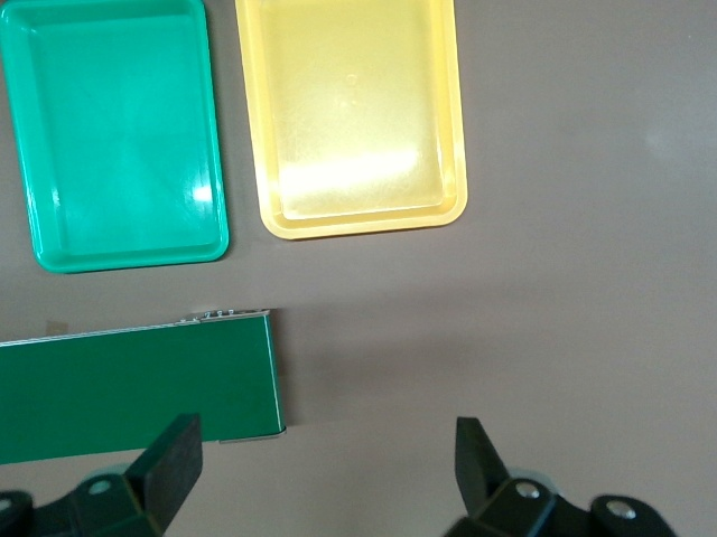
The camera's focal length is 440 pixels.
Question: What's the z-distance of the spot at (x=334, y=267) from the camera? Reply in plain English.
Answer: The spot at (x=334, y=267) appears at a camera distance of 58.6cm.

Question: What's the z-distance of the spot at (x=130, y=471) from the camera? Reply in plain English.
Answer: The spot at (x=130, y=471) appears at a camera distance of 11.5cm.

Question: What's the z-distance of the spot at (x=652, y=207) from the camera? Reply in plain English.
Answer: The spot at (x=652, y=207) appears at a camera distance of 58.3cm.

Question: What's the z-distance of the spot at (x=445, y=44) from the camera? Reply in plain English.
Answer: The spot at (x=445, y=44) appears at a camera distance of 53.8cm.

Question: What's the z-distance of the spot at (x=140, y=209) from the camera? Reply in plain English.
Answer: The spot at (x=140, y=209) appears at a camera distance of 57.4cm.

